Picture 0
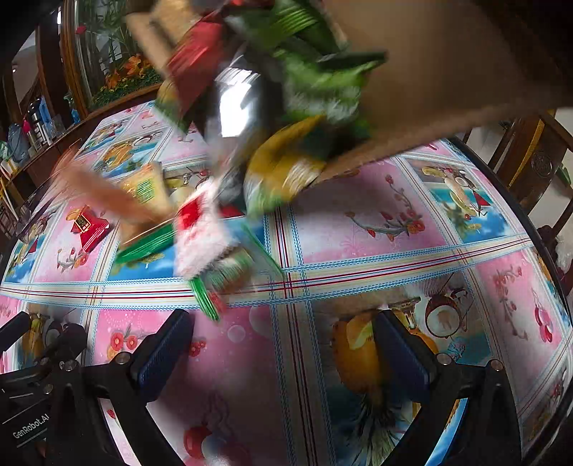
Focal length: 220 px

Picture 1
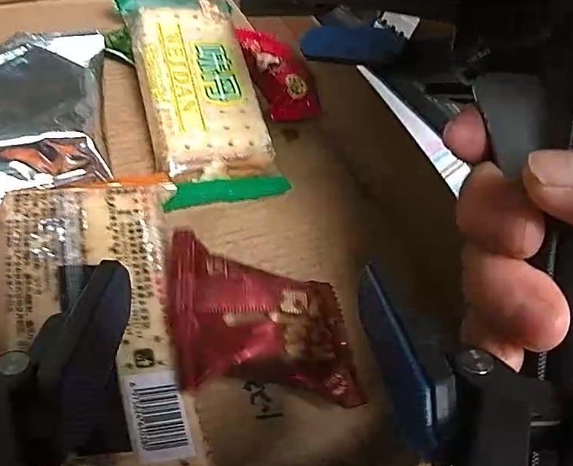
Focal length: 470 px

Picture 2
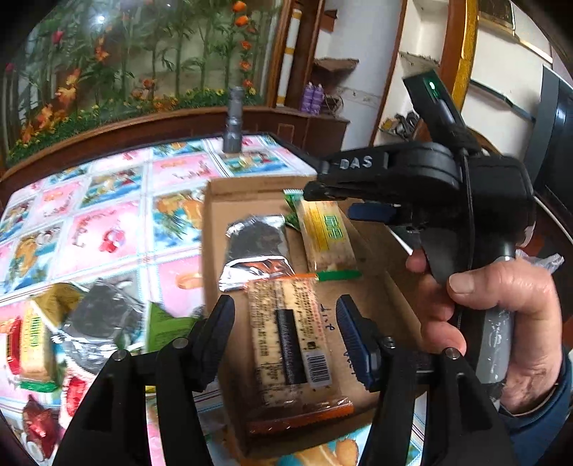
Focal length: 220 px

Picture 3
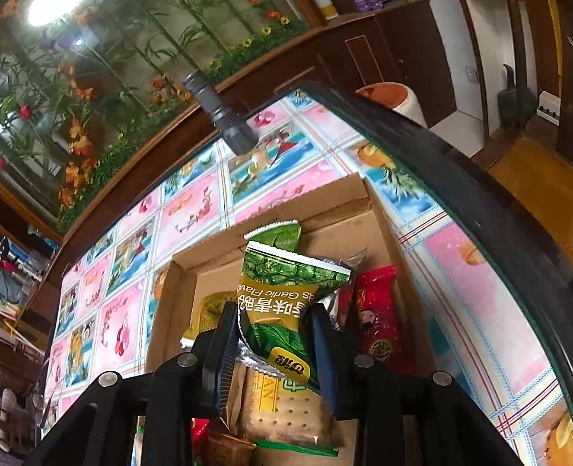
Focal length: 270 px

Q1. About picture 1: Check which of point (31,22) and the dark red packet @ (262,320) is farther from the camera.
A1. point (31,22)

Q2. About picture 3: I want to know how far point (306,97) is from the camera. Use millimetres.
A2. 426

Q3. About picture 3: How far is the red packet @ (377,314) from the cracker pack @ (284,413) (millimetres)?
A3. 79

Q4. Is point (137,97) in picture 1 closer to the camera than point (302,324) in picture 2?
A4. no

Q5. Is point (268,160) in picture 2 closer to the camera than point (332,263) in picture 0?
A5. no

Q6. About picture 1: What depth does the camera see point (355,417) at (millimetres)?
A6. 166

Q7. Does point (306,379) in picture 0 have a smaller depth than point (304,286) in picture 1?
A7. yes

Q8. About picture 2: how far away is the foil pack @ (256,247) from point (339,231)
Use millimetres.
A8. 93

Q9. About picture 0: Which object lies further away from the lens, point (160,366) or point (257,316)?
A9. point (257,316)

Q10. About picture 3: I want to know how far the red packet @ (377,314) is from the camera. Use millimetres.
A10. 144

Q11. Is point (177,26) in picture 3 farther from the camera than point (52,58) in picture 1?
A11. yes

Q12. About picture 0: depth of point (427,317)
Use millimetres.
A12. 112

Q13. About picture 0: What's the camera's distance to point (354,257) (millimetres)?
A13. 139

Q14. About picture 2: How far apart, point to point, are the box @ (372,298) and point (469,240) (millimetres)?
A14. 139

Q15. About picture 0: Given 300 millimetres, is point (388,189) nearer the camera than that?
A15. yes

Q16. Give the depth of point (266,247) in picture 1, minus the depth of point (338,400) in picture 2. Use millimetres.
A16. 76

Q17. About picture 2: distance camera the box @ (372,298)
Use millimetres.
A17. 213

